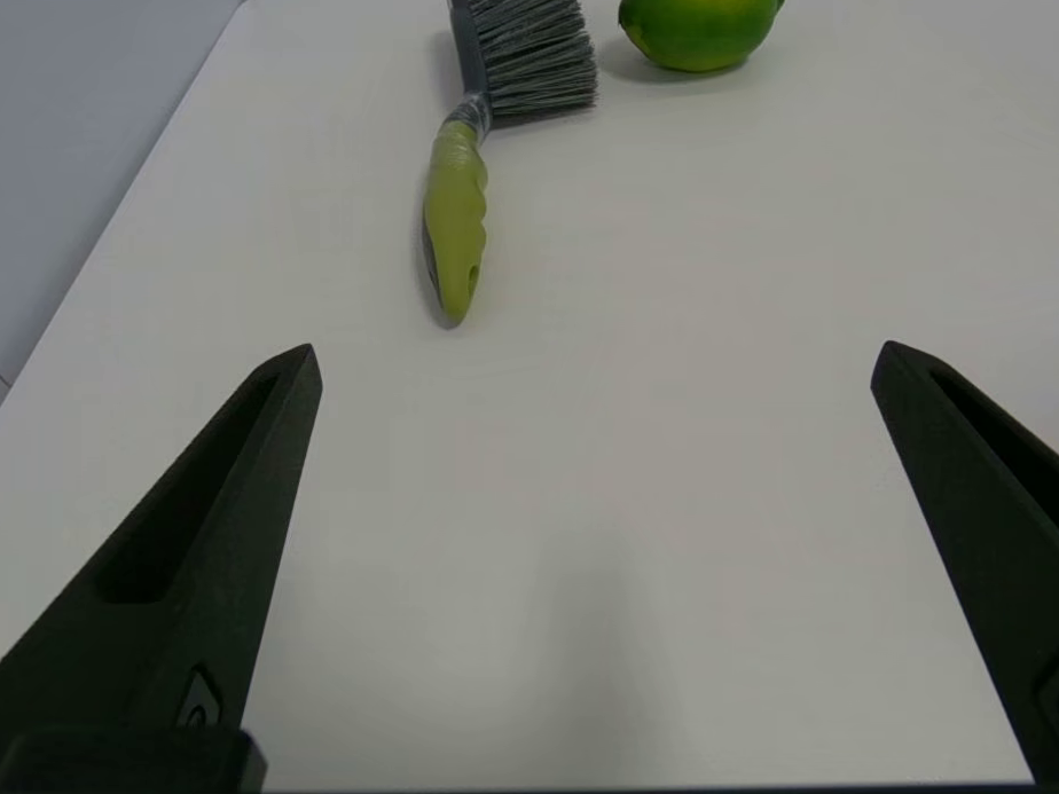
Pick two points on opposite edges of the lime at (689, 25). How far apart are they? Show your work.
Real size ≈ 8.2 cm
Endpoints: (620, 25), (771, 25)
Apparent size = 771 − 620 = 151 px
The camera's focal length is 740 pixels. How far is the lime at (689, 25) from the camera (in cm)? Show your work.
Depth = focal length × real size / apparent size = 740 × 8.2 / 151 = 40.2 cm
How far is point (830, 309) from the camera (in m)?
0.305
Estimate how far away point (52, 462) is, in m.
0.308
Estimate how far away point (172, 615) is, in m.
0.072
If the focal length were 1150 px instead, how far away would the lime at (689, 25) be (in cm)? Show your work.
Depth = focal length × real size / apparent size = 1150 × 8.2 / 151 = 62.5 cm
